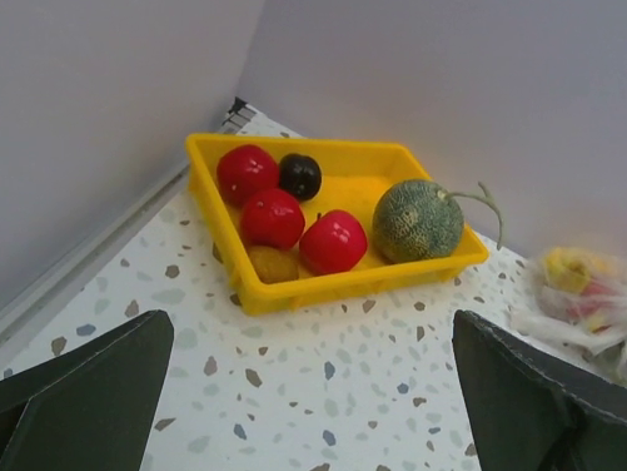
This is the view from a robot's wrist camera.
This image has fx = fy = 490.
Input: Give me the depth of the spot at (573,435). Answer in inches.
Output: 2.9 in
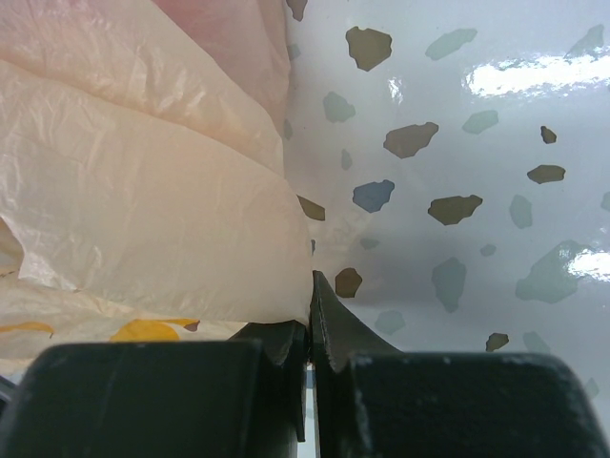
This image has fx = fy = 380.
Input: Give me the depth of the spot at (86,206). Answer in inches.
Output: 3.7 in
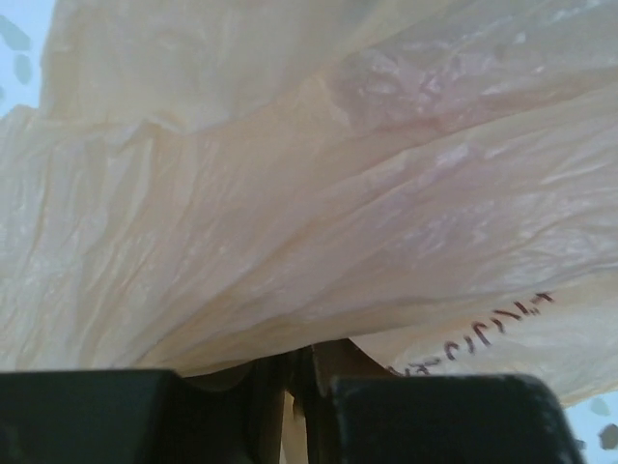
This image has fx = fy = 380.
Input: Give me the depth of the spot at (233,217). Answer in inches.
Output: 5.8 in
